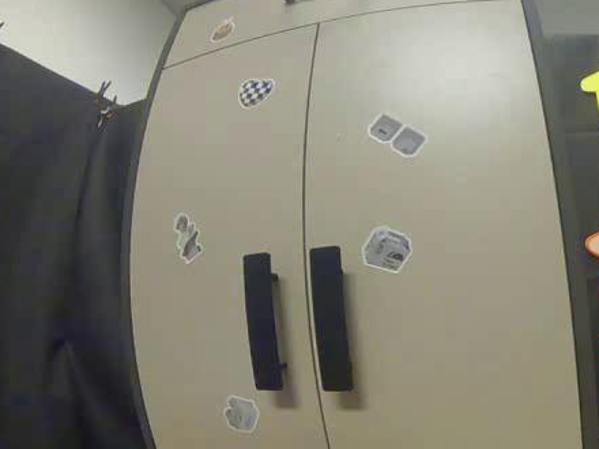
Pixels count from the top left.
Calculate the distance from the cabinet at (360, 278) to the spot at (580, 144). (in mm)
Around 869 millimeters.
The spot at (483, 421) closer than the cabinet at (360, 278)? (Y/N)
Y.
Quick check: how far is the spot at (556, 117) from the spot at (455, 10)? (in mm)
Around 215 millimeters.
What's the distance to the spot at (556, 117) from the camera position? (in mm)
Around 369 millimeters.
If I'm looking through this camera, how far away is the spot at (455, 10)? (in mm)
Around 458 millimeters.
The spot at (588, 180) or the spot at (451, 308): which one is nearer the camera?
The spot at (451, 308).
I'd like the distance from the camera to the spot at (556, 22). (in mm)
Around 1018 millimeters.
